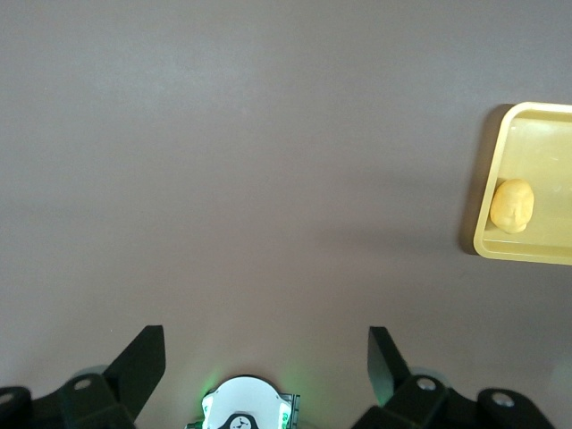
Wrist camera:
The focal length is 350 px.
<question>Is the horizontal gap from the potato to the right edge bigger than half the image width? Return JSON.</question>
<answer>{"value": "no"}</answer>
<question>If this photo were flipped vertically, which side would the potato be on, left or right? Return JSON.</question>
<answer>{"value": "right"}</answer>
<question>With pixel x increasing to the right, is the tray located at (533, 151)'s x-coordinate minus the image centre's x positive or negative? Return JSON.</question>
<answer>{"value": "positive"}</answer>
